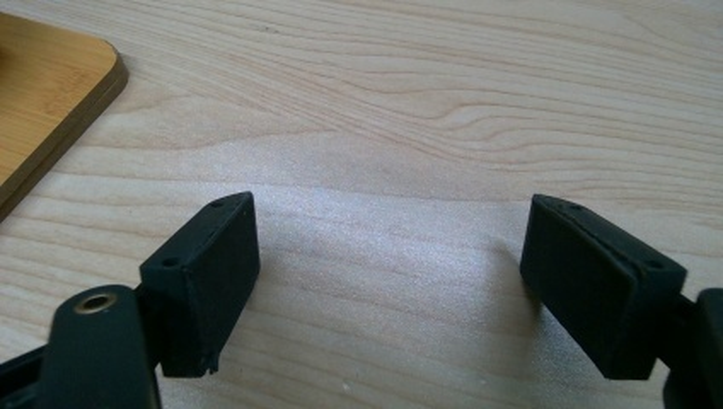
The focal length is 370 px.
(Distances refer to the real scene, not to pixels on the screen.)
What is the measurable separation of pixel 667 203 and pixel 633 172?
1.3 cm

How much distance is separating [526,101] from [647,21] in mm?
75

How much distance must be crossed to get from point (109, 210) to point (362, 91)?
0.090 m

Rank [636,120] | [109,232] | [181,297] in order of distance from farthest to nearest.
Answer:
[636,120] > [109,232] > [181,297]

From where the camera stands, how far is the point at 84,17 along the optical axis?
5.99 inches

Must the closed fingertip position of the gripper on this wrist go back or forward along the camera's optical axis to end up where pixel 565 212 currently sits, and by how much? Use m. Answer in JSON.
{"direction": "back", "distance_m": 0.034}

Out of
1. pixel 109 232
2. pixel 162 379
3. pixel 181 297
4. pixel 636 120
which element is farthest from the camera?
pixel 636 120

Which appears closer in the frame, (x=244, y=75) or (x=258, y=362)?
(x=258, y=362)

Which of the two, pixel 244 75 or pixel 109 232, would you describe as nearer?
pixel 109 232

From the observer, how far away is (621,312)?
0.062 meters

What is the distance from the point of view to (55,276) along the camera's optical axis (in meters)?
0.102

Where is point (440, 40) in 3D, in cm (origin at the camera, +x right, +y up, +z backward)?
(3.2, 6.5, -14.7)

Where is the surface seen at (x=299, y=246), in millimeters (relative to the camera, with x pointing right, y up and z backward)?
(-18, -12, -106)

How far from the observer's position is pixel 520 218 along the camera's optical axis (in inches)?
4.37

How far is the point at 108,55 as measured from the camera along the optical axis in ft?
0.427

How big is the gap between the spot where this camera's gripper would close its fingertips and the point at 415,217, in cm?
0.8

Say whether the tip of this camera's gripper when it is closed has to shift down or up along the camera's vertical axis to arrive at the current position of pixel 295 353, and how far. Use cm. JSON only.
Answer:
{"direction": "down", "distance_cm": 3.1}

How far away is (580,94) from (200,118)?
0.136 metres

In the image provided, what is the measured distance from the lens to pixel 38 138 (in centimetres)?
11.3

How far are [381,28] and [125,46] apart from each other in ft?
0.332

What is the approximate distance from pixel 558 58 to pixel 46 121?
0.592 feet

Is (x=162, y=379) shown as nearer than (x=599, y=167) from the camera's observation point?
Yes

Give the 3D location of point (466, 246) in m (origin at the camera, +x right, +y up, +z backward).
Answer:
(0.030, -0.012, -0.107)

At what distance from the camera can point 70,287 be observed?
0.329ft

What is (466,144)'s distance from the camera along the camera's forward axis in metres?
0.124

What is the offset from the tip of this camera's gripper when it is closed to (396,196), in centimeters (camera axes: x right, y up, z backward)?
(0.2, 0.9, -0.2)

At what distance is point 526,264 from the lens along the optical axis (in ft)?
0.331
